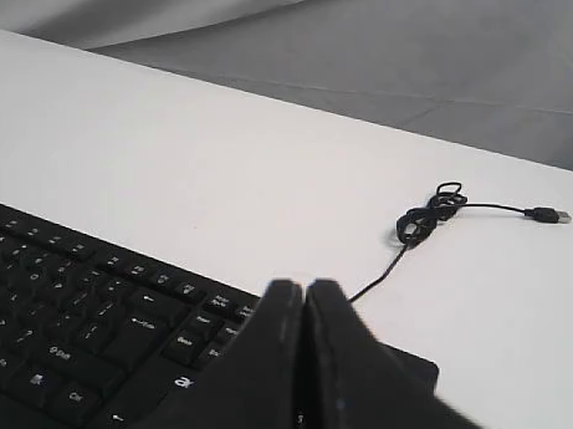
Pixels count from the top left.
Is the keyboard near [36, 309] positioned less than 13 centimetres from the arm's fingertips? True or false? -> False.
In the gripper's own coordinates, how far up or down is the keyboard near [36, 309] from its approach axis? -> Down: 11.7 centimetres.
